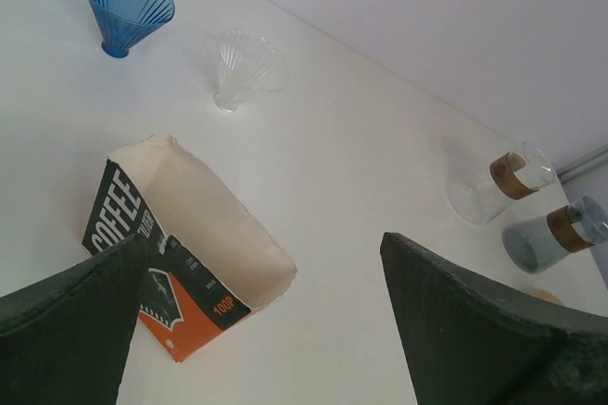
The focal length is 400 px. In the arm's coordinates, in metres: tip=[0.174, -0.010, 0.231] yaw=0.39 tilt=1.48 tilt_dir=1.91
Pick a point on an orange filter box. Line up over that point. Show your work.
Orange filter box: pixel (186, 301)
Going straight down, the gripper lands at: (134, 355)
Offset right in the image ≈ 0.014 m
Offset up in the image ≈ 0.021 m
Image right, in the arm's axes = (cos(yaw), sin(yaw)) = (cos(0.39), sin(0.39)) = (0.925, 0.380)
Image up, in the arm's axes = (-sin(yaw), cos(yaw)) = (-0.380, 0.925)
Move = offset right · image right + offset up · image up = 0.014 · (0.925, 0.380) + 0.021 · (-0.380, 0.925) = (0.005, 0.025) m
Goal = tip + move = (0.174, -0.010) + (0.005, 0.025) = (0.179, 0.015) m
Distance to move = √(0.005² + 0.025²) = 0.025 m
Already lined up (within 0.02 m)? 0.025 ≥ 0.02, so no
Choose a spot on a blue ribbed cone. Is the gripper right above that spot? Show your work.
Blue ribbed cone: pixel (132, 3)
Going straight down, the gripper lands at: (134, 355)
Offset right in the image ≈ -0.080 m
Offset up in the image ≈ 0.348 m
Image right, in the arm's axes = (cos(yaw), sin(yaw)) = (cos(0.39), sin(0.39)) = (0.925, 0.380)
Image up, in the arm's axes = (-sin(yaw), cos(yaw)) = (-0.380, 0.925)
Move = offset right · image right + offset up · image up = -0.080 · (0.925, 0.380) + 0.348 · (-0.380, 0.925) = (-0.206, 0.292) m
Goal = tip + move = (0.174, -0.010) + (-0.206, 0.292) = (-0.032, 0.282) m
Distance to move = √((-0.206)² + 0.292²) = 0.357 m
Lined up (within 0.02 m)? 0.357 ≥ 0.02, so no
